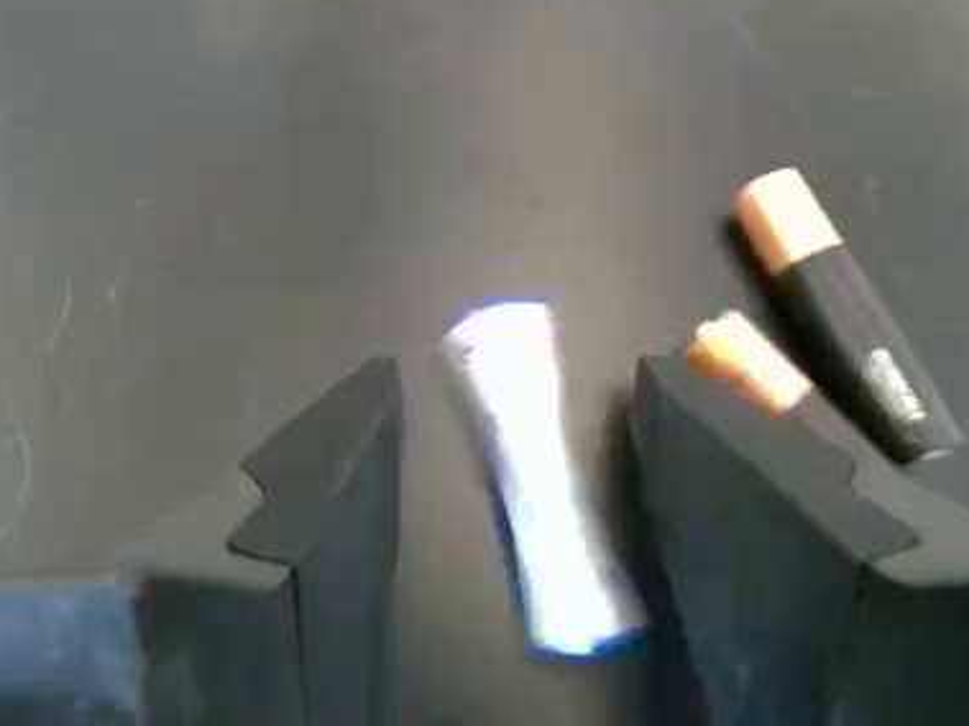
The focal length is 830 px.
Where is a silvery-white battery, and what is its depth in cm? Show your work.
Pixel: (525, 481)
Edge pixels: (490, 308), (593, 656)
Size in pixels = sqrt((593 - 490)^2 + (656 - 308)^2) = 363 px
Real size: about 4.6 cm
Depth = focal length * real size / size in pixels = 830 * 4.6 / 363 = 10.5 cm
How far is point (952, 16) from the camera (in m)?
0.15
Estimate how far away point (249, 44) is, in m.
0.14
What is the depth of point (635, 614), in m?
0.10
